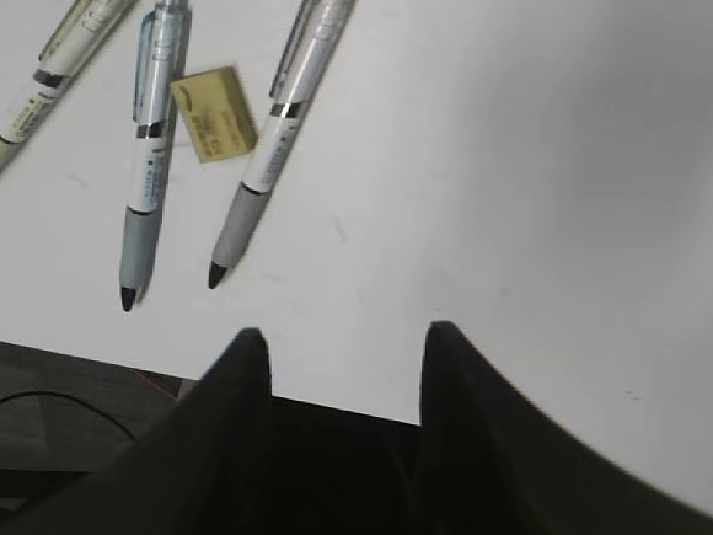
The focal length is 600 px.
1. Does point (530,41) appear deeper in the image than point (153,153)? True or false?
False
2. Does point (498,420) appear deeper in the image than point (445,206)? True or false?
False
3. Does point (532,213) appear deeper in the image than point (664,522)? True or false?
True
4. Give the depth of point (584,507) relative to the camera.
Its depth is about 6.5 cm.
5. Taking depth into account, what's the distance between point (153,153) and point (530,41)?
Roughly 14.4 cm in a straight line.
6. For the log: distance between point (664,522) and point (584,507)?
Close to 0.7 cm.
